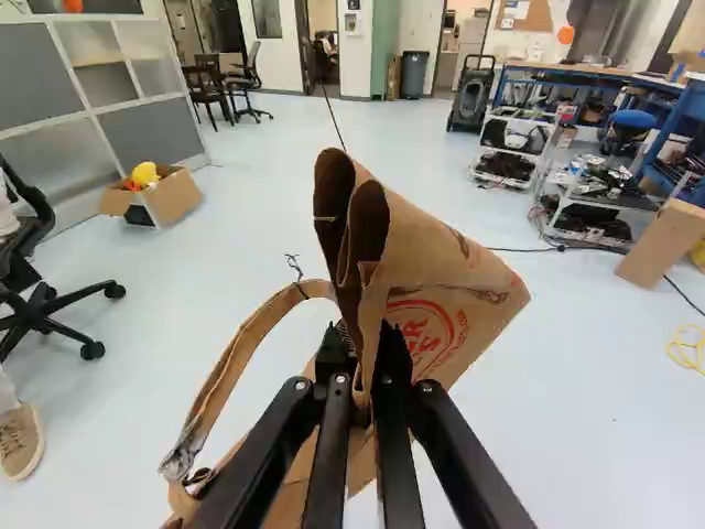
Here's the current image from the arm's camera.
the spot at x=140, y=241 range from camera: 176 cm.
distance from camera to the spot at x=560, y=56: 328 cm.
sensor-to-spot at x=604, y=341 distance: 122 cm.
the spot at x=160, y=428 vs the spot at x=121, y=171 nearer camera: The spot at x=160, y=428.
